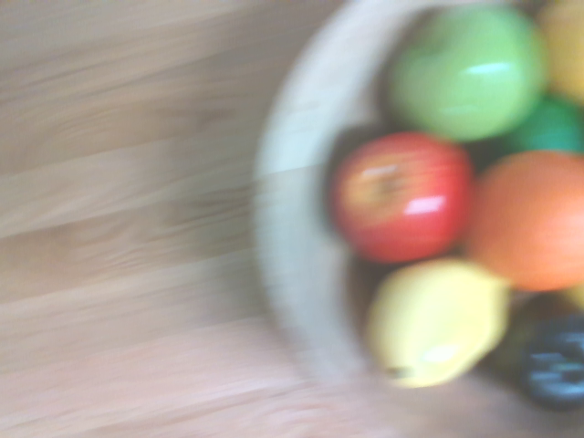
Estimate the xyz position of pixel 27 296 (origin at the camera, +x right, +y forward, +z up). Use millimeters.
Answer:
(-197, 415, -61)

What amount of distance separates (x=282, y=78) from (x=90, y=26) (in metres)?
0.163

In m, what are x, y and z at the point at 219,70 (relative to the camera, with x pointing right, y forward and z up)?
(-0.059, 0.441, 0.114)

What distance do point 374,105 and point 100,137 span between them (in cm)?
21.4

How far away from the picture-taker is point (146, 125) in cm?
43.4

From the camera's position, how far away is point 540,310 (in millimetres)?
352

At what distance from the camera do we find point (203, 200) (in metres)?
0.424

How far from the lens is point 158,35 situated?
1.476 feet

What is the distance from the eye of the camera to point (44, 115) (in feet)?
1.450

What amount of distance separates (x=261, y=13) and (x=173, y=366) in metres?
0.284

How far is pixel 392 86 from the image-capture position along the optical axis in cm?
36.9

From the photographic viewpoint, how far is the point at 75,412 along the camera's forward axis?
0.408 metres

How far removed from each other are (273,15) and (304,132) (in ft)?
0.500

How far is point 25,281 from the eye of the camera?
41.8 centimetres

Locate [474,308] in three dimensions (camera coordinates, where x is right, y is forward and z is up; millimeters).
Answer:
(107, 329, -56)

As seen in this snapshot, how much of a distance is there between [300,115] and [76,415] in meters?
0.273

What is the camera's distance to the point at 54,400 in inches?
16.14

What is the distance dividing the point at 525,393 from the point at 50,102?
15.92 inches
